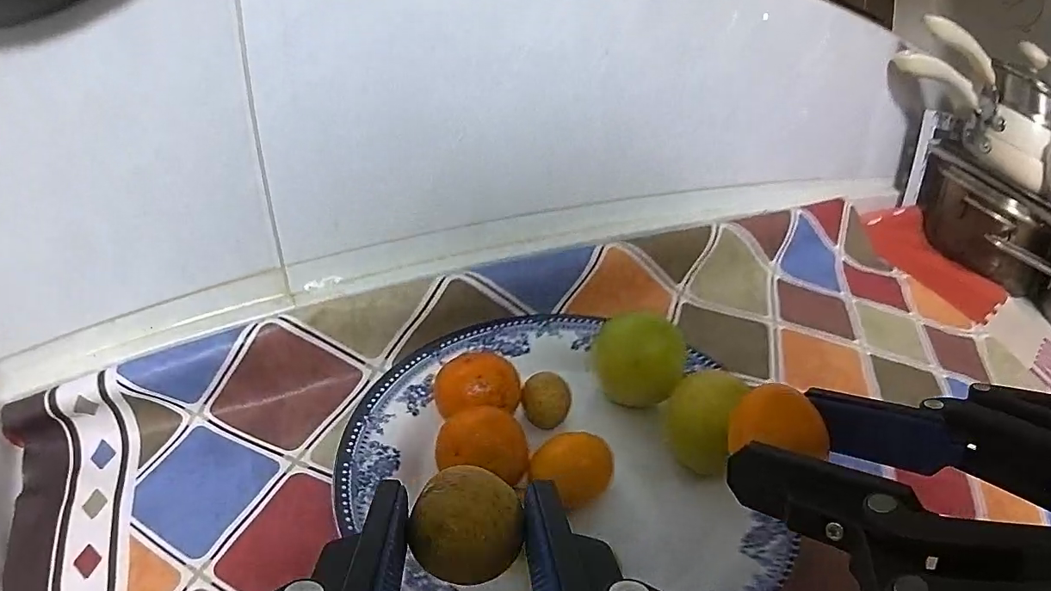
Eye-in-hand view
Query: Relative to the blue-and-white plate near (678, 531), which way is the brownish-green round fruit near (468, 520) in the photo: right or left?
A. left B. right
Result: A. left
Query: Would carrying the blue-and-white plate near (678, 531) to the brownish-green round fruit near (468, 520) move it farther from the camera or closer to the camera?
A. closer B. farther
Result: A. closer
Query: Is the brownish-green round fruit near (468, 520) under 10mm across?
A. Yes B. No
Result: B. No
